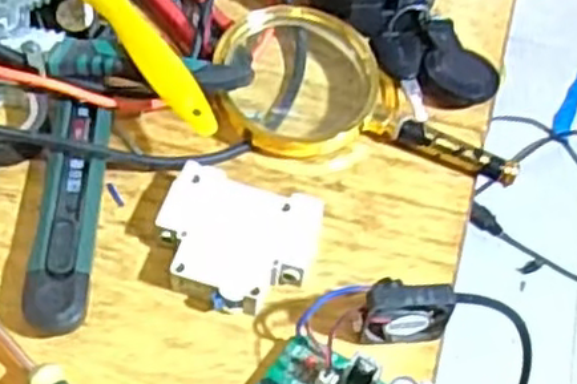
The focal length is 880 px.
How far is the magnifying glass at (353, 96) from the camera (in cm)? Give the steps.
Edge pixels: (230, 127), (512, 162)
Physical size across the view ≈ 15.3 cm
Apparent size = √((512 − 230)² + (162 − 127)²) = 284 px
Distance from the camera = focal length × physical size ÷ apparent size = 880 × 15.3 ÷ 284 = 47.4 cm
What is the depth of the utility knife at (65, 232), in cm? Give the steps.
Edge pixels: (84, 105), (47, 335)
Physical size across the view ≈ 11.6 cm
Apparent size = √((84 − 47)² + (335 − 105)²) = 233 px
Distance from the camera = focal length × physical size ÷ apparent size = 880 × 11.6 ÷ 233 = 43.8 cm
